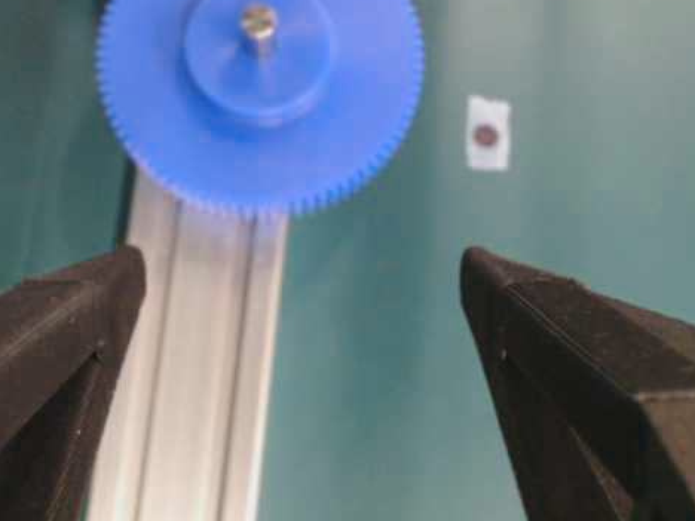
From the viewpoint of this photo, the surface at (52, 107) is 15.4 inches away.
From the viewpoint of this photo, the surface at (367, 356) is 14.8 inches away.
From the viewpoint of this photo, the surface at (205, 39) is 13.3 inches away.
